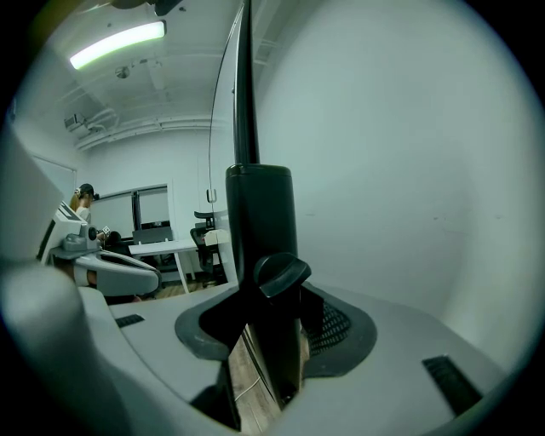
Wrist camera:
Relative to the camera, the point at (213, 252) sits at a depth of 1.561 meters.
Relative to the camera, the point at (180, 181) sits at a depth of 1.986 meters.
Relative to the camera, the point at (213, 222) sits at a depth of 1.348 meters.
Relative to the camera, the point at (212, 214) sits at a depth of 1.325 meters.
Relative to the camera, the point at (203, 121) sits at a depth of 1.857 meters.
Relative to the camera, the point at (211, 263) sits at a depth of 1.557 meters.
